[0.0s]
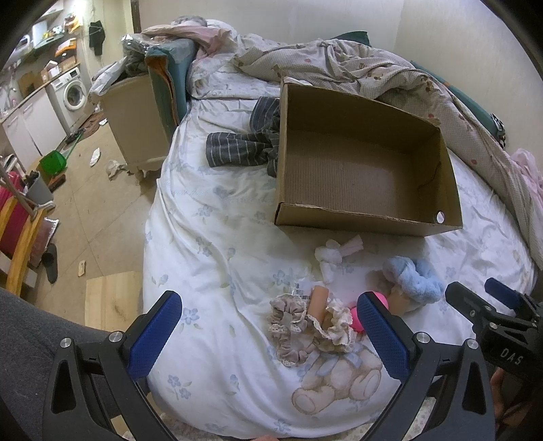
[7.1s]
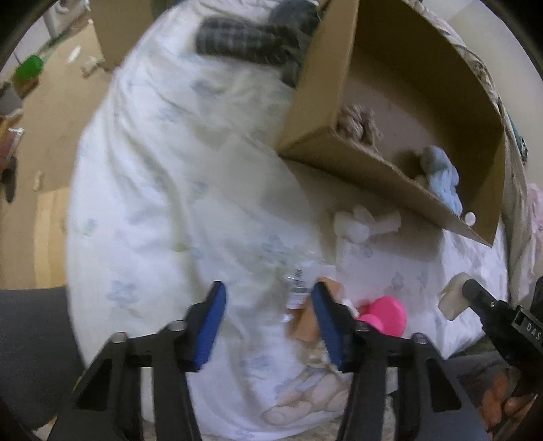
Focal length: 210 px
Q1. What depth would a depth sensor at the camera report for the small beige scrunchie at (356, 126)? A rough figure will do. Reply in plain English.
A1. Looks like 7 in.

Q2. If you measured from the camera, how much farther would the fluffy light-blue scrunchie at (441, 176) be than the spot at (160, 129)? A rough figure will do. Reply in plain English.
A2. My estimate is 1 in.

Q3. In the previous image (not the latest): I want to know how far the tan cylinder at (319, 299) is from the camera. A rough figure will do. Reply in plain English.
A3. 9 in, roughly.

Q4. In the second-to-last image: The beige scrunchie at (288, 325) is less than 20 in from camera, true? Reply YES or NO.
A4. YES

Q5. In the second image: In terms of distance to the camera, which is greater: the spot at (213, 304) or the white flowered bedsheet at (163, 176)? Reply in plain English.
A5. The white flowered bedsheet at (163, 176), by depth.

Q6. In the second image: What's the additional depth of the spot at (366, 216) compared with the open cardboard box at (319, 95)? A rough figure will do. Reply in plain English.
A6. 2 in farther.

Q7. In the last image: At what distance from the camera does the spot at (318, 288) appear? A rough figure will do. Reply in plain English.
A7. Somewhere near 4 in.

